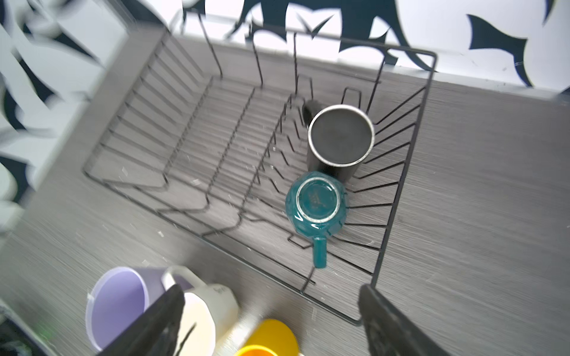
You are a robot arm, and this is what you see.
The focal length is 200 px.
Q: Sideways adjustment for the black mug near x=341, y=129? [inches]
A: Right by 3.3 inches
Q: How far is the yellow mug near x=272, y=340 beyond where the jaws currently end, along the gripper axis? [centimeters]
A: 7.8 centimeters
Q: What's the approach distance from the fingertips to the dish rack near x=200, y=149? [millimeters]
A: 346 millimeters
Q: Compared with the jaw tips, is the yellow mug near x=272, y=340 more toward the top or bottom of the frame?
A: Bottom
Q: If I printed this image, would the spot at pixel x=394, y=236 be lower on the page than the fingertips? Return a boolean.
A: False
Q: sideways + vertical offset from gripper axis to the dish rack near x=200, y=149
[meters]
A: Left by 0.161 meters, then down by 0.049 meters
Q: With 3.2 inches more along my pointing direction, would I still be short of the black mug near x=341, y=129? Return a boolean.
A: True
